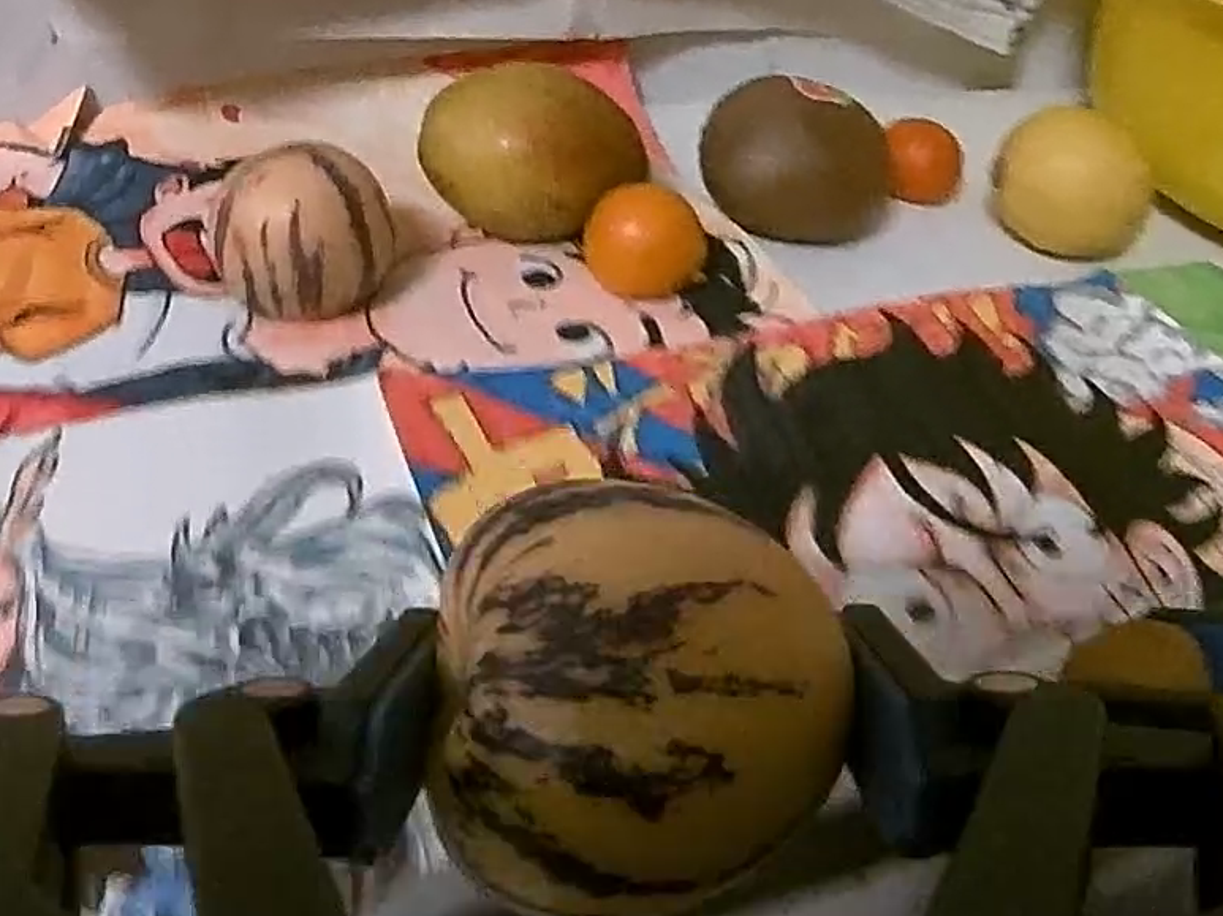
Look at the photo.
**Question:** Which way in the image would the large brown fruit at column 788, row 157 need to slide to cover the larger brown fruit at column 516, row 141, right or left?
**Answer:** Left

**Question:** To slide the large brown fruit at column 788, row 157 away from the larger brown fruit at column 516, row 141, which way do I push it, right or left, from the camera's view?
**Answer:** Right

**Question:** Suppose the striped melon at column 647, row 685 were placed in the large brown fruit at column 788, row 157's spot. Would it appear smaller in the camera image than it does now?
**Answer:** Yes

**Question:** With y pointing up, when moving the mouse from the striped melon at column 647, row 685 to the large brown fruit at column 788, row 157, is the vertical offset positive or negative?
**Answer:** Positive

